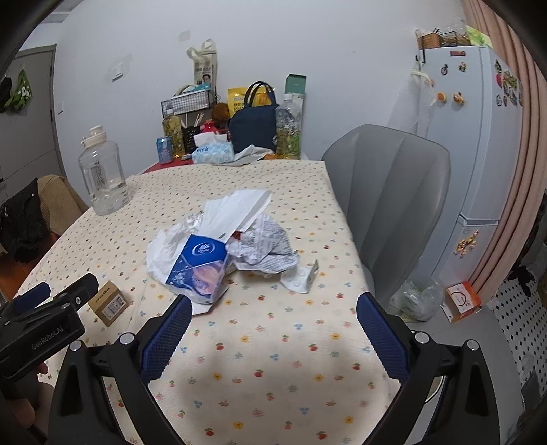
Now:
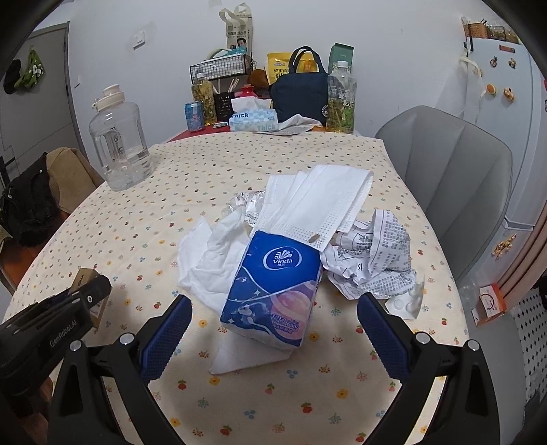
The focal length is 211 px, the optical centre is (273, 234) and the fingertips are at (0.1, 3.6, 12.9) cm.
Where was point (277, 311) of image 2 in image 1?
[196, 276]
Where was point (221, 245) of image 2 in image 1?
[171, 244]
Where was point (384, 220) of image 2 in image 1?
[262, 220]
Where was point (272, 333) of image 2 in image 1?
[193, 290]
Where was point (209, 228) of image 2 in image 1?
[165, 235]
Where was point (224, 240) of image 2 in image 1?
[172, 241]
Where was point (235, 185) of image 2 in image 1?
[191, 209]
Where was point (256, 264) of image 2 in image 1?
[188, 252]
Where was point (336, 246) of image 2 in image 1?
[240, 241]
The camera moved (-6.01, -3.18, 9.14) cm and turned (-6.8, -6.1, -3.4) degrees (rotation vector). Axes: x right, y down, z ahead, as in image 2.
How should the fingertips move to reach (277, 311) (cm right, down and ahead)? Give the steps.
Same point in image 1: (196, 276)
Lens distortion: small
Corrected for the turn = (196, 276) rotated by (6.8, 6.1, 3.4) degrees = (220, 246)
Shift in y = 246 - 311 = -65 px
Pixels from centre = 246 - 234 = 12 px
Depth = (focal length * move down - pixels from centre * move ahead) / shift = (211 * (-3.18) - 12 * 9.14) / (-65) = (-670.98 - 109.68) / (-65) = -780.66 / (-65) = 12.0 cm
Right of the camera ≈ 0.3 cm
Down from the camera ≈ 4.6 cm
Offset = (right, down, depth) - fingertips = (0.3, 4.6, 12.0) - (0.1, 3.6, 12.9) = (0.2, 1.0, -0.9) cm
Is that point where the fingertips would close? yes
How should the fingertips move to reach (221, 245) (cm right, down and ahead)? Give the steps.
Same point in image 1: (171, 244)
Lens distortion: small
Corrected for the turn = (171, 244) rotated by (6.8, 6.1, 3.4) degrees = (198, 214)
Shift in y = 214 - 245 = -31 px
Pixels from centre = 214 - 234 = -20 px
Depth = (focal length * move down - pixels from centre * move ahead) / shift = (211 * (-3.18) - (-20) * 9.14) / (-31) = (-670.98 - (-182.8)) / (-31) = -488.18 / (-31) = 15.7 cm
Right of the camera = (x - centre x) * depth / focal length = (221 - 273) * 15.7 / 211 = -3.9 cm
Down from the camera = (y - centre y) * depth / focal length = (245 - 234) * 15.7 / 211 = 0.8 cm
Offset = (right, down, depth) - fingertips = (-3.9, 0.8, 15.7) - (0.1, 3.6, 12.9) = (-4.0, -2.8, 2.8) cm
Is that point where the fingertips would close? no
